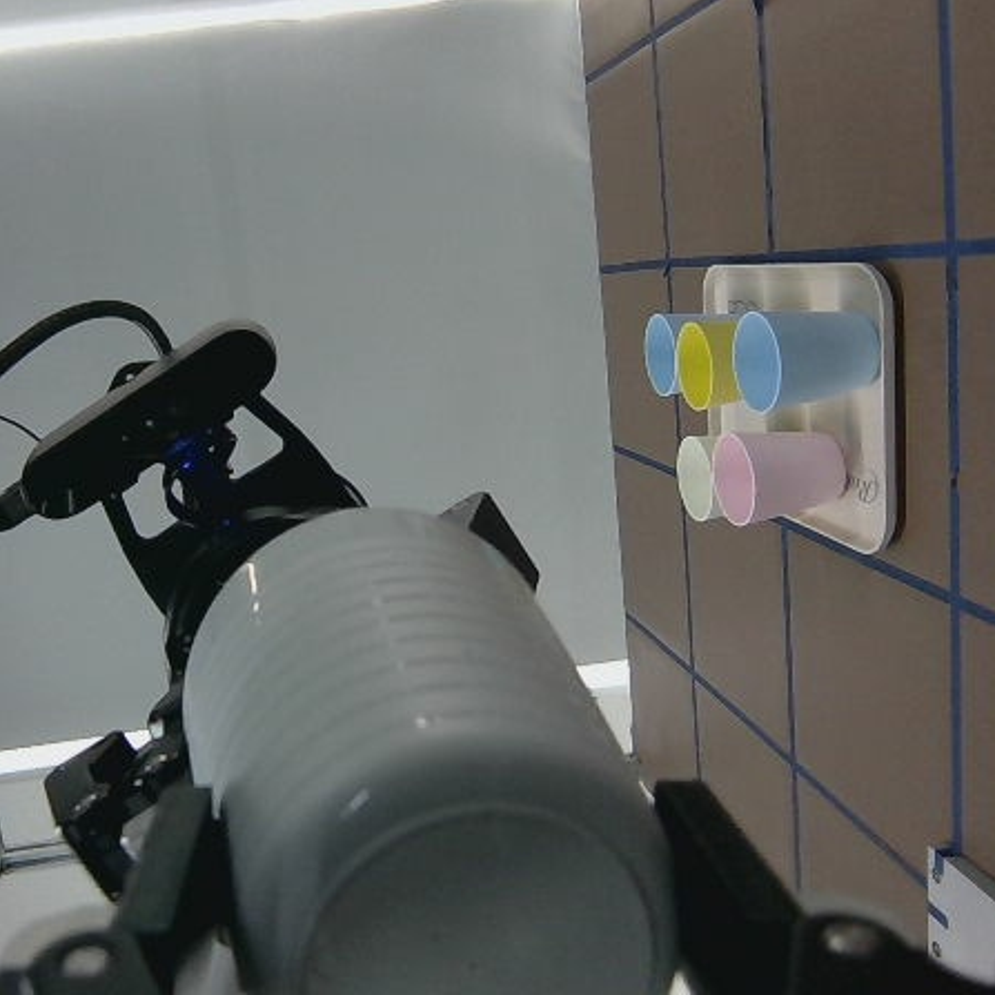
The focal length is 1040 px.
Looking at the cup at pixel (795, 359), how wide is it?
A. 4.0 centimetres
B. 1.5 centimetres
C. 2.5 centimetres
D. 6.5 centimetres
D.
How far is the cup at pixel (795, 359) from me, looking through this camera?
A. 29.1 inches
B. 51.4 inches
A.
